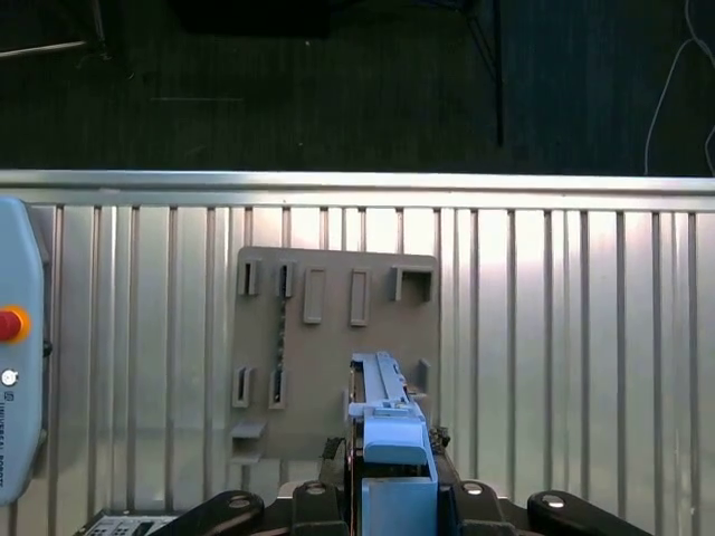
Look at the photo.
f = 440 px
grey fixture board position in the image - (325, 370)
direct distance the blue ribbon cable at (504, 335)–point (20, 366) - no blue ribbon cable in view
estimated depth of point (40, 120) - 125 cm
